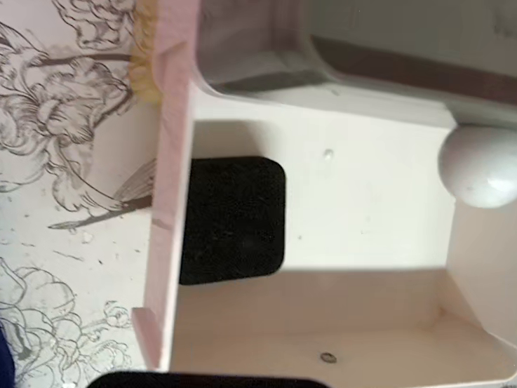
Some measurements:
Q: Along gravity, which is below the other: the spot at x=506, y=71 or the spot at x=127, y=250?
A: spot at x=127, y=250
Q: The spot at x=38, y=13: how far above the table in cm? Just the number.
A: 0.0
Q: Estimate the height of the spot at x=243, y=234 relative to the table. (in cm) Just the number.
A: 10.0
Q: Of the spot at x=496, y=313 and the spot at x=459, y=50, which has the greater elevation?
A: spot at x=459, y=50
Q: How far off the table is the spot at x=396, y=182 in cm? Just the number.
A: 8.2
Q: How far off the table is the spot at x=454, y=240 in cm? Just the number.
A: 8.6
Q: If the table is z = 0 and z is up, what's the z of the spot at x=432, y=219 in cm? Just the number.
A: 8.2
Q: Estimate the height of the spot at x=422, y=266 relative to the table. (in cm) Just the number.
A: 8.1
